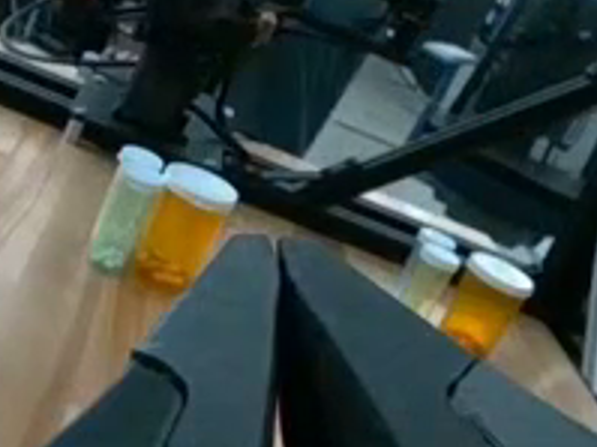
Operator: i need the depth for the point at (x=271, y=271)
A: 46 mm B: 94 mm
Robot: B
Operator: Compute the depth of the point at (x=211, y=352) in camera coordinates.
A: 76 mm B: 34 mm C: 16 mm
Robot: A
Operator: Please identify which of the point at (x=523, y=238) and the point at (x=247, y=394) is nearest the camera.
A: the point at (x=523, y=238) B: the point at (x=247, y=394)
Robot: B
Operator: What's the camera's distance to the point at (x=349, y=10)?
A: 142 mm B: 293 mm C: 603 mm
Robot: C
Operator: Tell me: the point at (x=400, y=322) or the point at (x=373, y=151), which is nearer the camera?
A: the point at (x=400, y=322) B: the point at (x=373, y=151)
Robot: A
Operator: If you stretched a string from the point at (x=523, y=238) straight to the point at (x=247, y=394), how long would it be?
A: 815 mm B: 477 mm
Robot: A
Operator: In the actual world, the point at (x=271, y=271) is how far from the point at (x=349, y=10)?
A: 249 mm B: 529 mm
Robot: B
